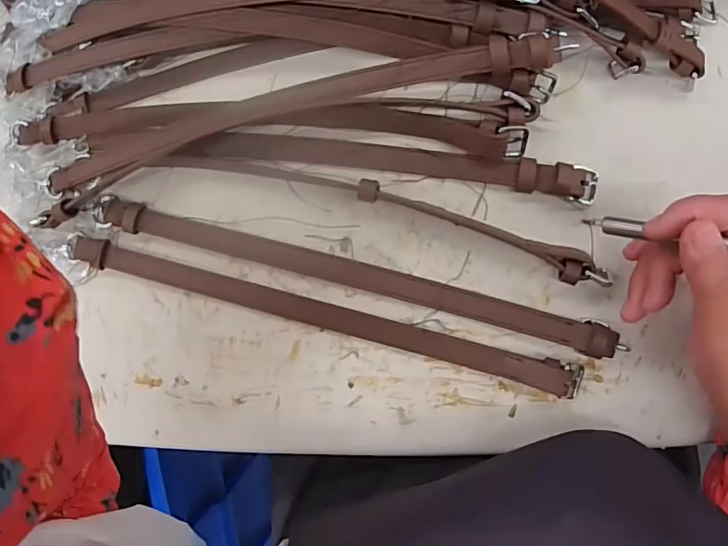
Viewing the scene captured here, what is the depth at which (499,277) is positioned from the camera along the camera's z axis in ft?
1.05

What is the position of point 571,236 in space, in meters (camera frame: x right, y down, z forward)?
(0.120, -0.023, 0.314)

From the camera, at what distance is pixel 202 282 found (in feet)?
1.15

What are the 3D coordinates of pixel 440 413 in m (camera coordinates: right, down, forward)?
(0.045, 0.083, 0.325)

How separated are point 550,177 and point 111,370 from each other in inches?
12.11

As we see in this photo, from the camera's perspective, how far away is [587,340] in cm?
30.0

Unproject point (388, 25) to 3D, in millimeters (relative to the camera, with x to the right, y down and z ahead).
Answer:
(11, -143, 306)

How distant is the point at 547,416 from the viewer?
0.31 m

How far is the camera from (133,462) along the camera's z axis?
60.2cm

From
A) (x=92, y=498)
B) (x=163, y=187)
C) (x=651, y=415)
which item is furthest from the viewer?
(x=163, y=187)

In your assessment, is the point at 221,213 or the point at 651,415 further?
the point at 221,213

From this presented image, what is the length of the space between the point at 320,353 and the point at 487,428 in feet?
0.36

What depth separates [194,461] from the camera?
2.276 feet

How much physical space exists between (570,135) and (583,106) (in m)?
0.02

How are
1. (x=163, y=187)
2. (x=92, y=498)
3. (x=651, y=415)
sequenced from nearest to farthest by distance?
(x=92, y=498)
(x=651, y=415)
(x=163, y=187)

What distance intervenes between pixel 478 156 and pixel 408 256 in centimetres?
7.0

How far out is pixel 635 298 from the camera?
0.26 m

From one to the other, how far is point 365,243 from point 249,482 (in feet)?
2.01

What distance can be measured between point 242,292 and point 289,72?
139mm

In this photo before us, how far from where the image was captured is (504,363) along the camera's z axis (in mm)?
311

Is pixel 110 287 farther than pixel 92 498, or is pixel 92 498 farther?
pixel 110 287

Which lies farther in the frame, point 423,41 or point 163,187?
point 163,187

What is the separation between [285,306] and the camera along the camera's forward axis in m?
0.34
